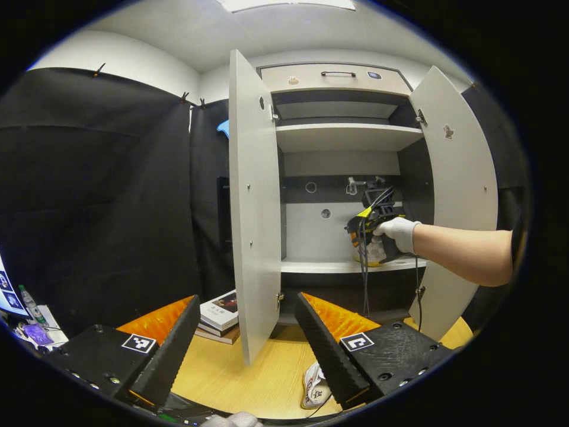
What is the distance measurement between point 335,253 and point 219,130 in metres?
0.954

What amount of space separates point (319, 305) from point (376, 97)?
673 mm

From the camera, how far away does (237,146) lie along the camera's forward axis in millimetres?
229

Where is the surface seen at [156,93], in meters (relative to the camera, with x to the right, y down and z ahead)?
(-0.623, -0.736, 0.627)

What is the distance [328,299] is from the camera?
1.964 feet

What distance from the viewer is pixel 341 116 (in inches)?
25.26

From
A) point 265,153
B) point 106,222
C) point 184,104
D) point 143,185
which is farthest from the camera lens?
point 184,104

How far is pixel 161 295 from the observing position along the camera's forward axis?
0.704 metres

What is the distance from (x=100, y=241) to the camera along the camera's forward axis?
1.486 feet

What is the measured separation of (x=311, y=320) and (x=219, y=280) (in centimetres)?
107.4

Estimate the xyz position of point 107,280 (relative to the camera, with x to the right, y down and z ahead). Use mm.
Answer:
(-682, 305, 454)

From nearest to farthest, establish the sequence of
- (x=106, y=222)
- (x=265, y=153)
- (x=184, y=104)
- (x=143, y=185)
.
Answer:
(x=265, y=153) < (x=106, y=222) < (x=143, y=185) < (x=184, y=104)

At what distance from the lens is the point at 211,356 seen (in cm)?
39.2

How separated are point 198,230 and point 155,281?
42.1cm

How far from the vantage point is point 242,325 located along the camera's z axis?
24.2 cm

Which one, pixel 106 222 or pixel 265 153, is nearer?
pixel 265 153

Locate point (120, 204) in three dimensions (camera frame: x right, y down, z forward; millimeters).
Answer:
(-649, -45, 545)

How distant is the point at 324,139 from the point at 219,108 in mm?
809

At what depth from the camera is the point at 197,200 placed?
0.989 m

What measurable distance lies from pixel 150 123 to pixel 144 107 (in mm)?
110

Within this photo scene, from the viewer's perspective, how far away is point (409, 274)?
52.2cm

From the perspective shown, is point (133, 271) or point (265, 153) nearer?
point (265, 153)

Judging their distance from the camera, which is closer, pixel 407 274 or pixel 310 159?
pixel 407 274
